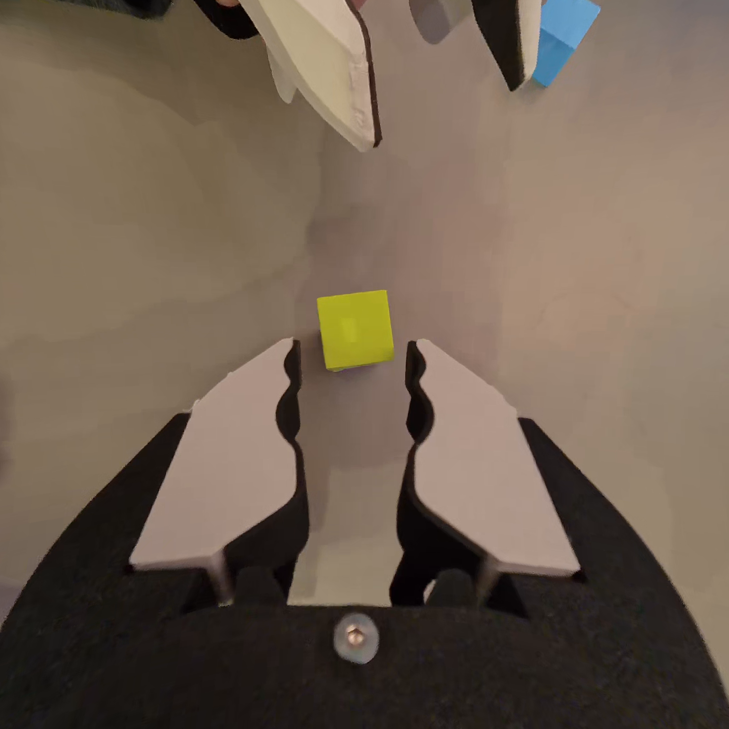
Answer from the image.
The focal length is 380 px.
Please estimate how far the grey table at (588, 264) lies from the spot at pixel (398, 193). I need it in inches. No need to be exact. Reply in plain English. The real-world distance between the grey table at (588, 264) and the spot at pixel (398, 193) is approximately 4 inches.
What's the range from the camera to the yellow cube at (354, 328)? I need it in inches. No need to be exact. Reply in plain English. The range from the camera to the yellow cube at (354, 328) is 5 inches.
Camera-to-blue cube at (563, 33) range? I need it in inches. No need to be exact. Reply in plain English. The range from the camera to the blue cube at (563, 33) is 8 inches.
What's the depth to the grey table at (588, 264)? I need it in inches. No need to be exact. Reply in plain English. The estimated depth of the grey table at (588, 264) from the camera is 9 inches.
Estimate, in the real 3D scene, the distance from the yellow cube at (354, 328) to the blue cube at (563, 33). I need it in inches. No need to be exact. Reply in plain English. The segment joining the yellow cube at (354, 328) and the blue cube at (563, 33) has a length of 8 inches.
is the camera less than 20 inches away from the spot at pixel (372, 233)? Yes.
